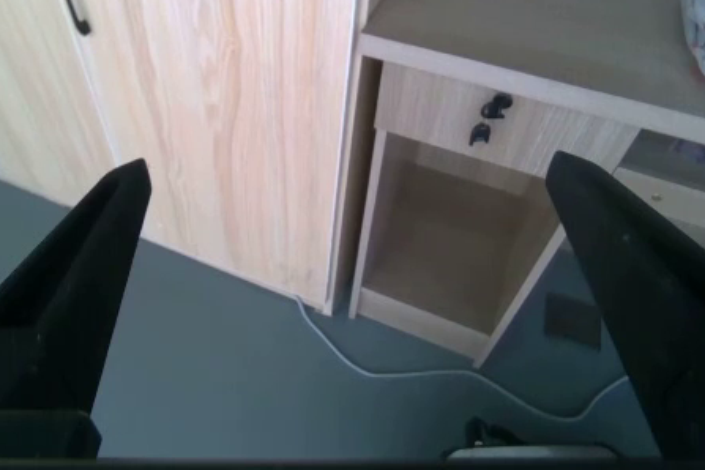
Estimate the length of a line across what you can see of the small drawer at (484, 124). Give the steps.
True span ≈ 28.7 cm
Edges: (380, 97), (618, 160)
Span in pixels = √((618 - 380)² + (160 - 97)²) = 246 px
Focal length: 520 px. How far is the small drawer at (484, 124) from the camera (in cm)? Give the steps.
Distance from the camera = focal length · true span / span in pixels = 520 · 28.7 / 246 = 60.7 cm
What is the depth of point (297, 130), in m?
0.741
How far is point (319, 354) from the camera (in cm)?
106.0
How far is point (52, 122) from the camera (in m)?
0.961
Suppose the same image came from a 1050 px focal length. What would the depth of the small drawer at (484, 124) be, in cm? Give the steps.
Distance from the camera = focal length · true span / span in pixels = 1050 · 28.7 / 246 = 122.5 cm
